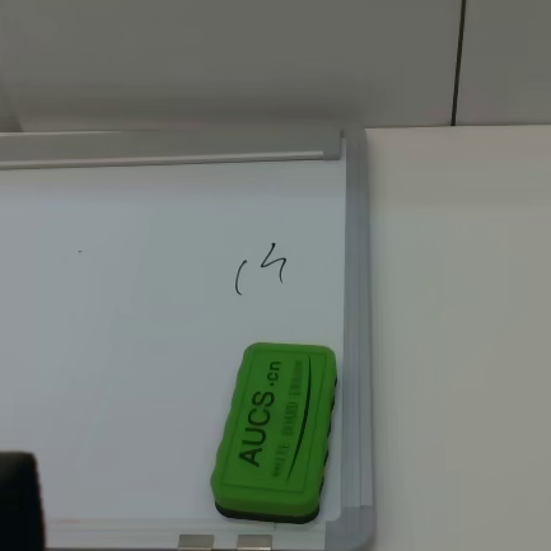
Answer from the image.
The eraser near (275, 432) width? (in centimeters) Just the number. 5.7
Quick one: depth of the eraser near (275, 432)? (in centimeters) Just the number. 41.9
